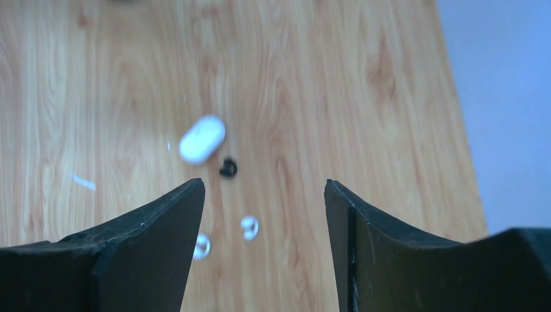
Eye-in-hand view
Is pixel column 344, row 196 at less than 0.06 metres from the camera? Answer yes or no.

No

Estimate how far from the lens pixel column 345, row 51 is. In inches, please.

Approximately 17.9 inches.

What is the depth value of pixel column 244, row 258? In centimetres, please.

Looks like 36.2 centimetres.

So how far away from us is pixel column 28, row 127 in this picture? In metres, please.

It's roughly 0.327 metres from the lens.

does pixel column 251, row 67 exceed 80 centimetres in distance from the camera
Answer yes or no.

No

